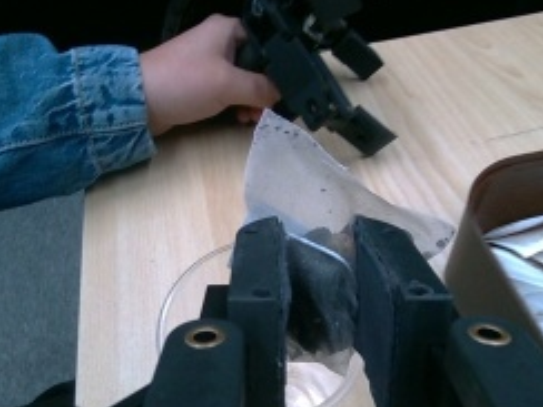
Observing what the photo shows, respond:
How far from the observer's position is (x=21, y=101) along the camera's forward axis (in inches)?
11.24

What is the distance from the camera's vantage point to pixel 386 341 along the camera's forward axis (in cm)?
7.9

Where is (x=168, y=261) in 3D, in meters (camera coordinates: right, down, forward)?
(-0.063, 0.035, 0.294)

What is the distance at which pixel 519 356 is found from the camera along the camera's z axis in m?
0.063

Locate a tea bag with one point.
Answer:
(317, 216)

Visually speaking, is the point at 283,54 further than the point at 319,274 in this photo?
Yes

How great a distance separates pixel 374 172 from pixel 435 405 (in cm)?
26.7

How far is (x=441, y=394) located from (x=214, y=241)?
9.29 inches

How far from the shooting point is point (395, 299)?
77 millimetres

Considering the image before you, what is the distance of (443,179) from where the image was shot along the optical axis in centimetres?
32.4

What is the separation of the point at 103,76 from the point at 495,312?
0.827 feet

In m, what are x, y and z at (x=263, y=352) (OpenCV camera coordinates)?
(-0.001, 0.023, 0.075)

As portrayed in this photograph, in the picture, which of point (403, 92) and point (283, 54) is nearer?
point (283, 54)

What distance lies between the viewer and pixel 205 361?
2.50 inches

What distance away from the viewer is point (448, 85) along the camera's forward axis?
0.394 metres

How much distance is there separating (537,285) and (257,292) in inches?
6.83

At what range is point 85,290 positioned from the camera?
28.5 centimetres

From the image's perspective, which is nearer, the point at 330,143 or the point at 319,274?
the point at 319,274
